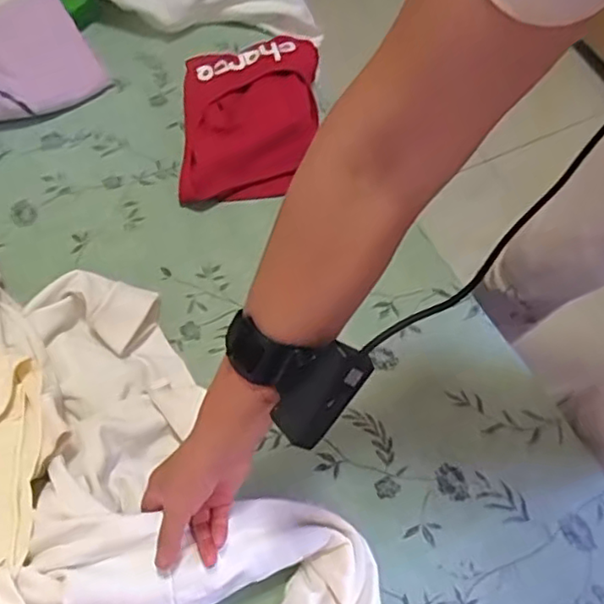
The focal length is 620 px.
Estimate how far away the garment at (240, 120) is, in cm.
80.8
